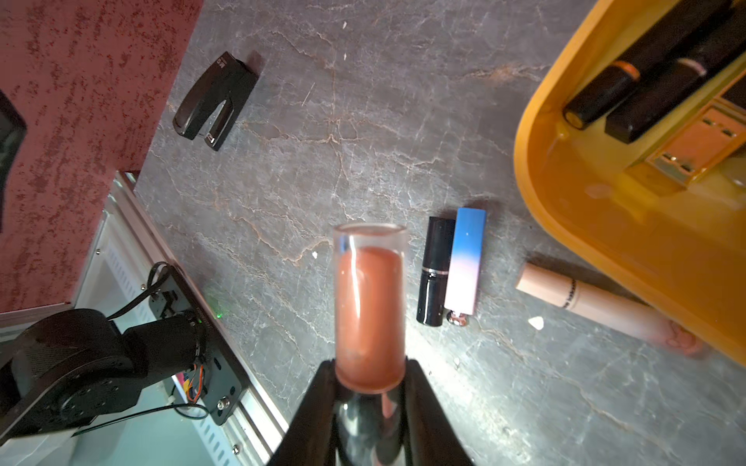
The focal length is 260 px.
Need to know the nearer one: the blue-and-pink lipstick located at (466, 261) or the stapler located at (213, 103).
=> the blue-and-pink lipstick
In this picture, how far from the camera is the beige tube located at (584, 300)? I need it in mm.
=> around 156 millimeters
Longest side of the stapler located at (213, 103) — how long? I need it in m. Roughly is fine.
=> around 0.10 meters
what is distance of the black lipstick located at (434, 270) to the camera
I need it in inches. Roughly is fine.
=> around 8 inches
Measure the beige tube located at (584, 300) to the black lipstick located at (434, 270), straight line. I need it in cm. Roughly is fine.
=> around 9 centimeters
